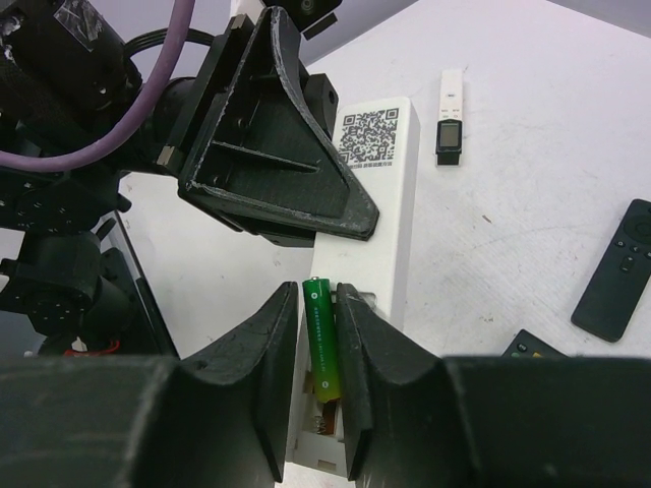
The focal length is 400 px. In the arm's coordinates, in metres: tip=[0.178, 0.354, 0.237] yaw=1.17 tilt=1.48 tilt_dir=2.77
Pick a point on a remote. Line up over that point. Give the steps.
Remote: pixel (606, 305)
Where the gripper would land: (315, 293)
Gap right in the image: about 0.200 m
Gap up in the image: about 0.081 m (measured parallel to the ground, though from here the point appears below the landing spot)
Image right, in the arm's axes = (cos(yaw), sin(yaw)) = (cos(1.17), sin(1.17)) = (0.390, 0.921)
Image up, in the arm's axes = (-sin(yaw), cos(yaw)) = (-0.921, 0.390)
Move = gap right * image right + gap up * image up = 0.200 * (0.390, 0.921) + 0.081 * (-0.921, 0.390) = (0.003, 0.216) m
Target = tip + move = (0.178, 0.354) + (0.003, 0.216) = (0.181, 0.570) m
Distance to move = sqrt(0.003^2 + 0.216^2) = 0.216 m
Already lined up (within 0.02 m)? 0.216 >= 0.02, so no
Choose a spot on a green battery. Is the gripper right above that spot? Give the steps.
Green battery: pixel (321, 334)
Where the gripper would land: (315, 293)
Gap right in the image: about 0.003 m
Gap up in the image: about -0.018 m
Image right, in the arm's axes = (cos(yaw), sin(yaw)) = (cos(1.17), sin(1.17)) = (0.390, 0.921)
Image up, in the arm's axes = (-sin(yaw), cos(yaw)) = (-0.921, 0.390)
Move = gap right * image right + gap up * image up = 0.003 * (0.390, 0.921) + (-0.018) * (-0.921, 0.390) = (0.018, -0.004) m
Target = tip + move = (0.178, 0.354) + (0.018, -0.004) = (0.196, 0.350) m
Distance to move = sqrt(0.018^2 + (-0.004)^2) = 0.018 m
Lined up (within 0.02 m)? 0.018 < 0.02, so yes
